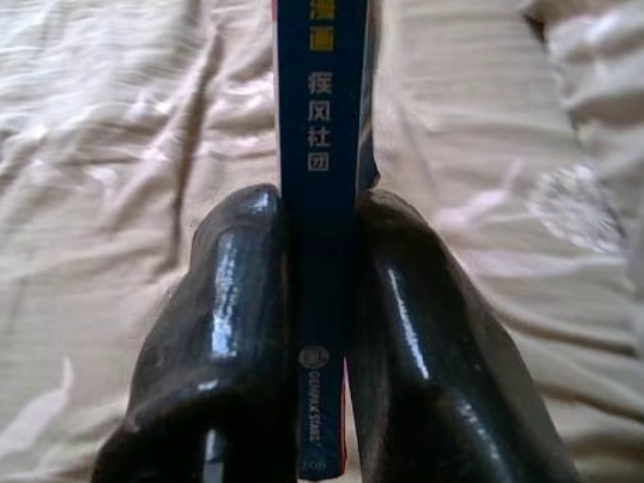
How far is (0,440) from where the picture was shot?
28.6 cm

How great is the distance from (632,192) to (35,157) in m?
0.377

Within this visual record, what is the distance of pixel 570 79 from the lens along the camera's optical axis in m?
0.365

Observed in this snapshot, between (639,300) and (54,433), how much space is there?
0.303 metres

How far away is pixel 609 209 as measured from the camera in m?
0.328

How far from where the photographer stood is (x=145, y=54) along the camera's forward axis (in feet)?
1.508

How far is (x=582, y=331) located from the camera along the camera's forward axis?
11.39 inches

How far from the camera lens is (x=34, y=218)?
366mm

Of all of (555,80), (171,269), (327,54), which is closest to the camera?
(327,54)

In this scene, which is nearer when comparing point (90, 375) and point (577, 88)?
point (90, 375)

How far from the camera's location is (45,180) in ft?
1.255

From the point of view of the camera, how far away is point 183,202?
0.368 metres

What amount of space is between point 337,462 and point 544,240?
0.246 m

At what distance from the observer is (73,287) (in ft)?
1.095

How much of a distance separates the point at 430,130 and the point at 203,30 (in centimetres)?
21.9

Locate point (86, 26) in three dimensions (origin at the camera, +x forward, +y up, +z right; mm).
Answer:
(491, 188, -206)

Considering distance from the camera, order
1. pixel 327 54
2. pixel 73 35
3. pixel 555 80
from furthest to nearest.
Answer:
pixel 73 35, pixel 555 80, pixel 327 54

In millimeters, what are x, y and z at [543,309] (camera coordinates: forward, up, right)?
(300, -36, 116)

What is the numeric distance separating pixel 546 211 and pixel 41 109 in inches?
14.42

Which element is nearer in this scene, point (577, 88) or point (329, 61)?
point (329, 61)

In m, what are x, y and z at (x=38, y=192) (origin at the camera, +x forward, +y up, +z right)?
(0.378, 0.034, -0.193)

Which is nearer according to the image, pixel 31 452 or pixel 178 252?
pixel 31 452

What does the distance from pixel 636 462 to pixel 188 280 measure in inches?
10.34
